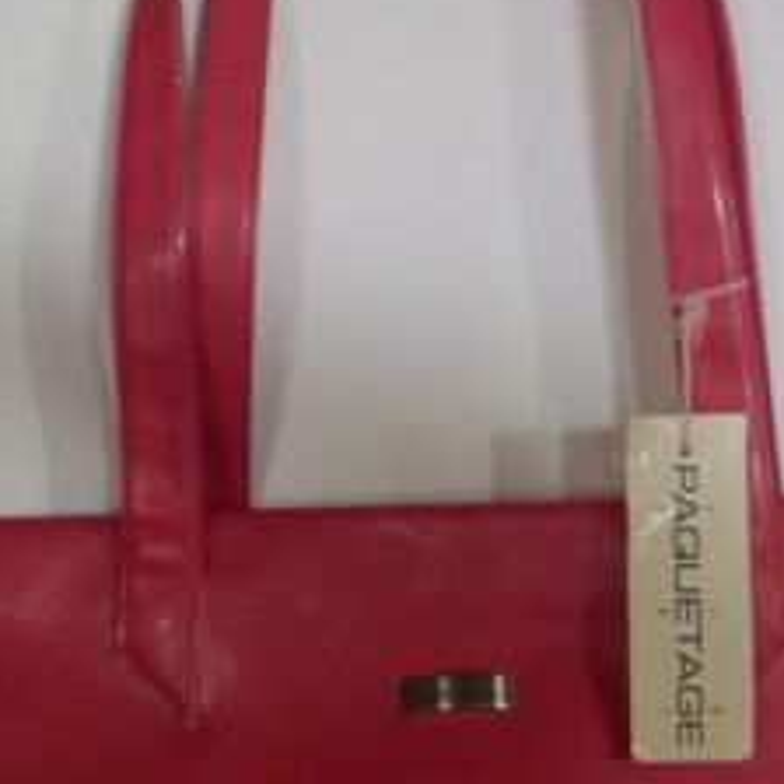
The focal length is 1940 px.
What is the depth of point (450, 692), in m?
0.60
